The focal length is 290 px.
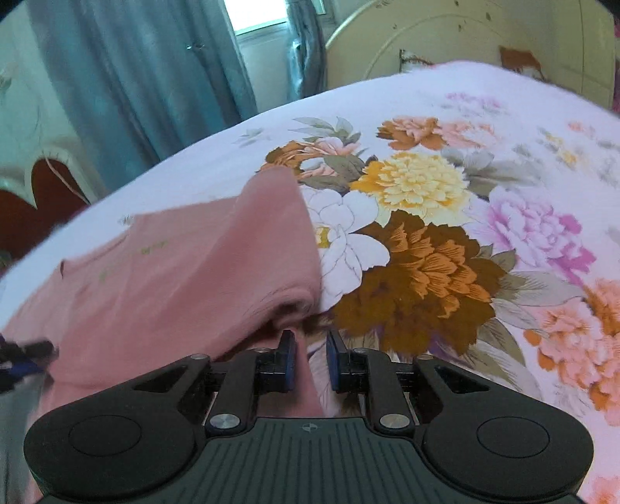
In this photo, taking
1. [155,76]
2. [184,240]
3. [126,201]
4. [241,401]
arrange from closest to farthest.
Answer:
[241,401], [184,240], [126,201], [155,76]

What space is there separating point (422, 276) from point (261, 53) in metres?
1.340

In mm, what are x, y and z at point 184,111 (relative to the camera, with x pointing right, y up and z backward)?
(-556, 700, -1065)

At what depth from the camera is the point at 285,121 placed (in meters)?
0.429

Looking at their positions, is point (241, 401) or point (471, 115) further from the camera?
point (471, 115)

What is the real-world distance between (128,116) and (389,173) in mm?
1265

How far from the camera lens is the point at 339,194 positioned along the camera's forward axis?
0.279 m

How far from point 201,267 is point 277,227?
0.072 m

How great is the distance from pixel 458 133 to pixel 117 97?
51.85 inches

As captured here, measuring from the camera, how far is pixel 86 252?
34.5 centimetres

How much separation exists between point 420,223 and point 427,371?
17.0 centimetres

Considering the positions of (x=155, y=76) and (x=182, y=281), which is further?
(x=155, y=76)

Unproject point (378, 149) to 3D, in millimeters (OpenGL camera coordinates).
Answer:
(83, 144, -321)

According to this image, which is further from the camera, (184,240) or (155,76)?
(155,76)

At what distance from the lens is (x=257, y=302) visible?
16.9cm

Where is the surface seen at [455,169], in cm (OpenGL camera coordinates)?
(15.1, 10.3, -26.1)

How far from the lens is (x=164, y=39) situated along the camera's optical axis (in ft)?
2.624

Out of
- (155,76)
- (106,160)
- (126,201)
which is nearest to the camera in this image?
(126,201)

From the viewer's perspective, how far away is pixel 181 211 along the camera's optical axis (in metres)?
0.322

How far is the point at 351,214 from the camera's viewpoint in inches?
9.98

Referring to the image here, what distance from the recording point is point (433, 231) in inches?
8.45

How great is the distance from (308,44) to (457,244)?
123.7 cm

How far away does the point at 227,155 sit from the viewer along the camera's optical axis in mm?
404
